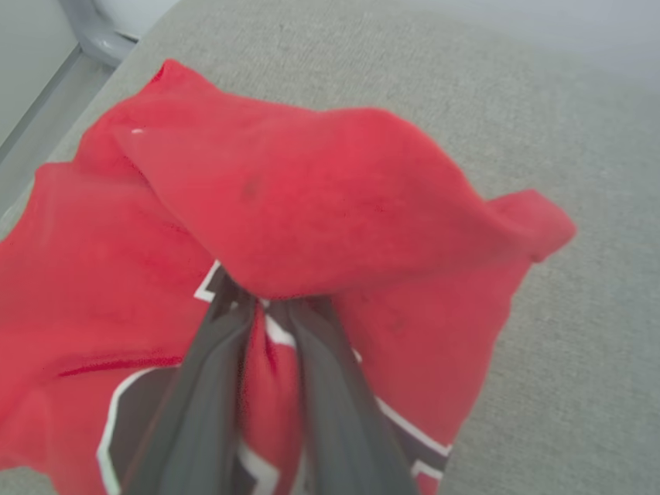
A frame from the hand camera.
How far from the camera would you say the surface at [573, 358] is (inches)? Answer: About 7.3 in.
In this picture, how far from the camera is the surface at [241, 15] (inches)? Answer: I'd say 10.5 in.
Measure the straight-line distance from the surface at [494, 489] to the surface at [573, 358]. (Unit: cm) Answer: Estimated: 6.9 cm.
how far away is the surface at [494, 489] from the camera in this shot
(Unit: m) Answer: Roughly 0.160 m from the viewpoint.
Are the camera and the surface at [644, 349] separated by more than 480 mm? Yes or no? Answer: No
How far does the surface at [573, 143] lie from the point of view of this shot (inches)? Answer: Somewhere near 9.5 in.
